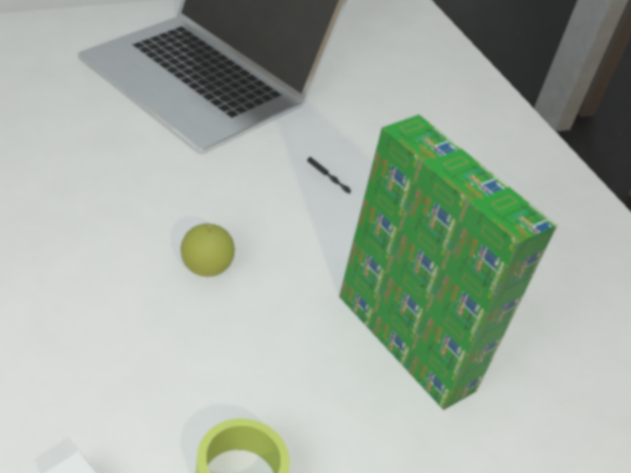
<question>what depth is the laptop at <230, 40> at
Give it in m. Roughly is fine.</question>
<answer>1.4 meters</answer>
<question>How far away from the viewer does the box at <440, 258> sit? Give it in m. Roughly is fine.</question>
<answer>0.9 meters</answer>
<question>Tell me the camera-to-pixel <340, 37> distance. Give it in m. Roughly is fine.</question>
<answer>1.5 meters</answer>
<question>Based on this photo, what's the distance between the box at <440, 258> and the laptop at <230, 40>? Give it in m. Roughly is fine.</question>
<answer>0.7 meters</answer>
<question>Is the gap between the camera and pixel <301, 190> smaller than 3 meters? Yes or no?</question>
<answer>Yes</answer>
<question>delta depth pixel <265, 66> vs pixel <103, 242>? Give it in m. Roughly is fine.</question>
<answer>0.3 meters</answer>
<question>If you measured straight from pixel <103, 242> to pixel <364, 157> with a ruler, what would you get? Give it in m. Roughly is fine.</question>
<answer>0.4 meters</answer>
